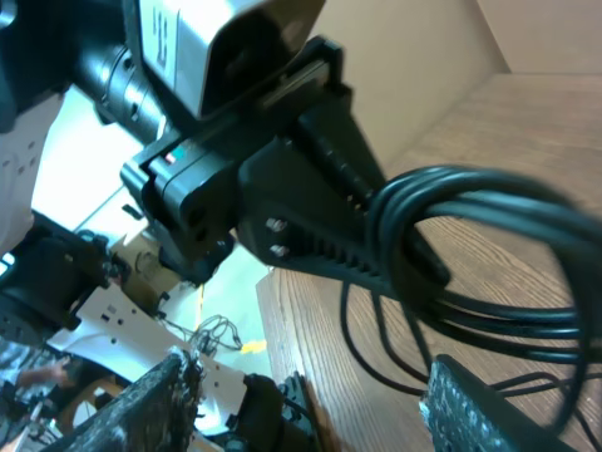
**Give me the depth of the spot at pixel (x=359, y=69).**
92.4 cm

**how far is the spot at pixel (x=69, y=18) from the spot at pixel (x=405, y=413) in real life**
50.7 cm

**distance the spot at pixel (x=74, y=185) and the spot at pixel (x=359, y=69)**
307.0 cm

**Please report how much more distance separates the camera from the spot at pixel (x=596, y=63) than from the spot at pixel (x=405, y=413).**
20.4 cm

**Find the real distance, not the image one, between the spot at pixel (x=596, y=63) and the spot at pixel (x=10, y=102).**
87.0 cm

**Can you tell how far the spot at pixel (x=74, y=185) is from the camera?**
331.0 cm

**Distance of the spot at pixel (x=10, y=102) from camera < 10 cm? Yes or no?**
No

